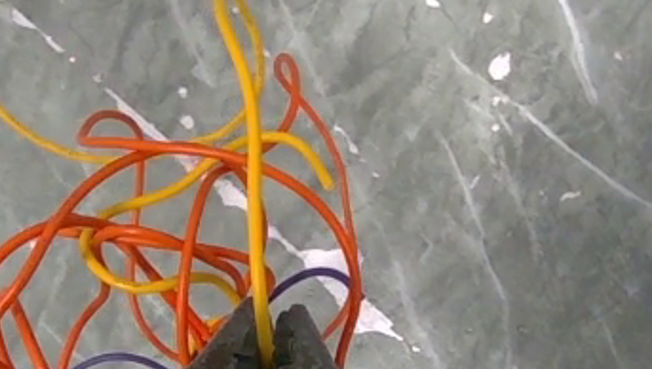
Operator: the depth at pixel (405, 187) in centimetres? Format: JSON
Robot: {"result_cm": 25.5}
Operator: What depth would a depth sensor at the camera report for pixel (419, 337) in centimetres? Format: JSON
Robot: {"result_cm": 26.0}
Operator: Measure how far pixel (419, 337) and pixel (405, 187) are from each other. Give it in centimetres. Format: JSON
Robot: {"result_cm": 4.8}
Operator: Judging from the image, how far is pixel (198, 307) from pixel (595, 252) in centimetres? Format: JSON
Robot: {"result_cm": 12.7}
